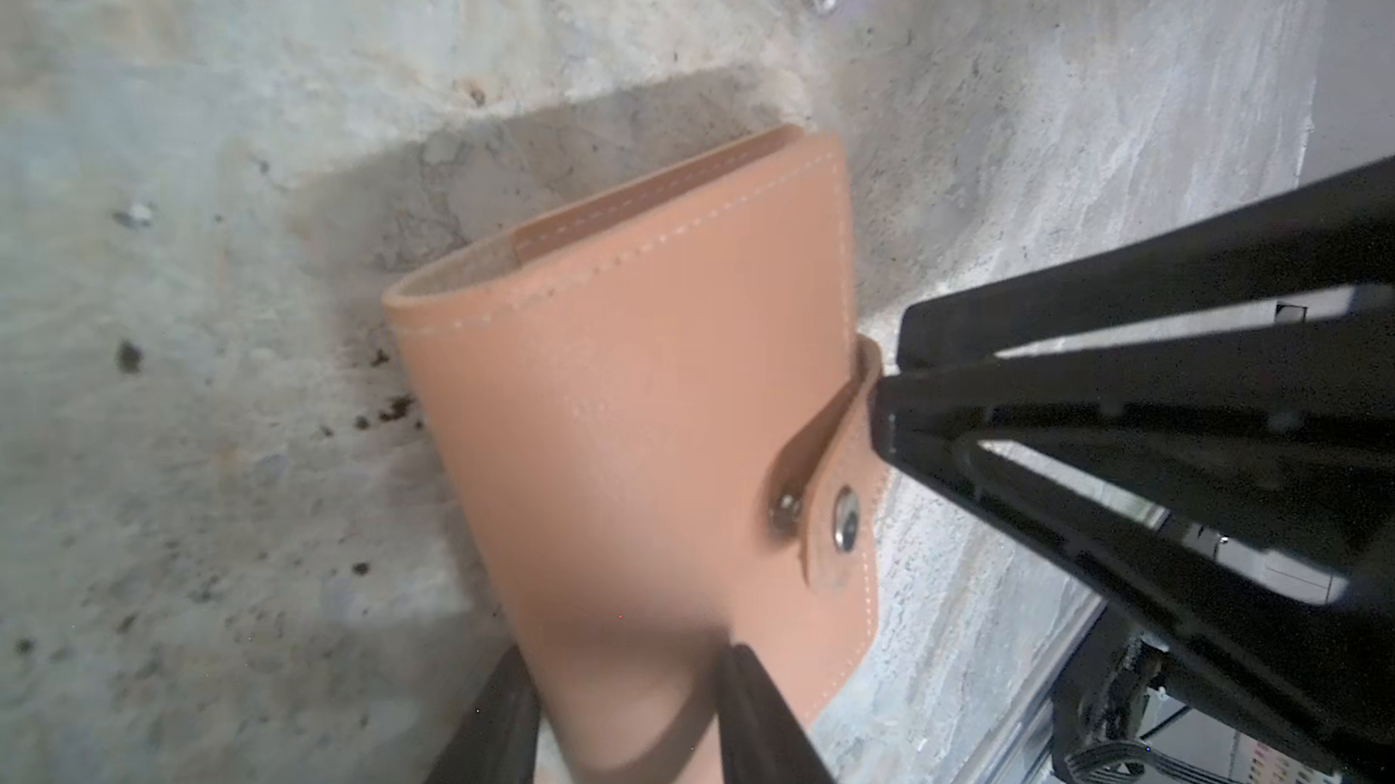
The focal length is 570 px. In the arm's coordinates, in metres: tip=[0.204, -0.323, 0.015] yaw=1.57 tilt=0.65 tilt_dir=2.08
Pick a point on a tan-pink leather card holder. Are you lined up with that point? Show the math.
Tan-pink leather card holder: at (639, 364)
Going straight down, the gripper lands at: (619, 673)
Gap right in the image ≈ -0.004 m
Gap up in the image ≈ 0.050 m
Image right, in the arm's axes = (cos(yaw), sin(yaw)) = (cos(1.57), sin(1.57)) = (0.001, 1.000)
Image up, in the arm's axes = (-sin(yaw), cos(yaw)) = (-1.000, 0.001)
Move = gap right × image right + gap up × image up = -0.004 × (0.001, 1.000) + 0.050 × (-1.000, 0.001) = (-0.050, -0.004) m
Goal = tip + move = (0.204, -0.323) + (-0.050, -0.004) = (0.154, -0.327) m
Distance to move = √((-0.050)² + (-0.004)²) = 0.050 m
Lined up (within 0.02 m)? 0.050 ≥ 0.02, so no
